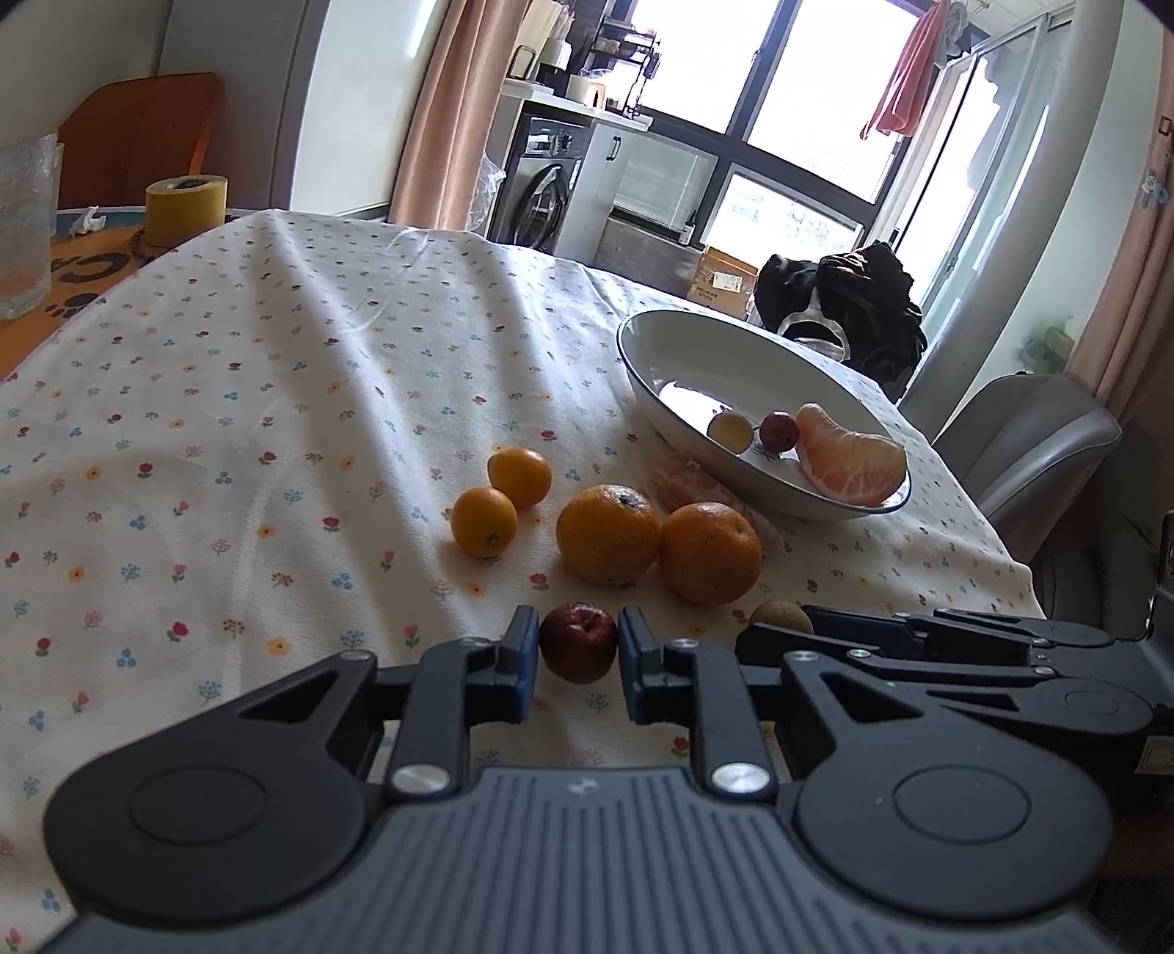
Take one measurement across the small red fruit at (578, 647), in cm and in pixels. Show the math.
Real size ≈ 2.2 cm
Edges: (578, 602), (578, 685)
Size in the image = 685 − 602 = 83 px
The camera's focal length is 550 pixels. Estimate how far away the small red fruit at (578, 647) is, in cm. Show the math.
Distance from the camera = focal length × real size / size in the image = 550 × 2.2 / 83 = 14.6 cm
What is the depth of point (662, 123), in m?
2.326
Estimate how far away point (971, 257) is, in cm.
114.9
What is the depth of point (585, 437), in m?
0.281
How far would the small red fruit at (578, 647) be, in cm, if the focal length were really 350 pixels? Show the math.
Distance from the camera = focal length × real size / size in the image = 350 × 2.2 / 83 = 9.3 cm
